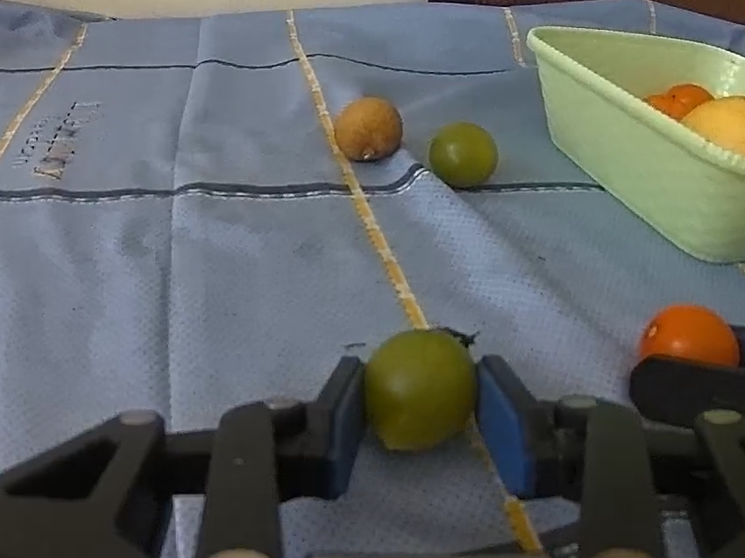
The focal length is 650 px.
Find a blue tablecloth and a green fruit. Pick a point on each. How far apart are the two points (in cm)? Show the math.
Blue tablecloth: pixel (108, 250), depth ≈ 20.1 cm
Green fruit: pixel (419, 388), depth ≈ 13.4 cm
Offset in the image plane ≈ 10.9 cm
Depth offset = 20.1 - 13.4 = 6.7 cm
Total distance = √(offset in the image plane² + depth offset²) = √(10.9² + 6.7²) = 12.8 cm
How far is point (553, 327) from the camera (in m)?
0.20
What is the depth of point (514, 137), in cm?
33.2
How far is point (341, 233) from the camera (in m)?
0.23
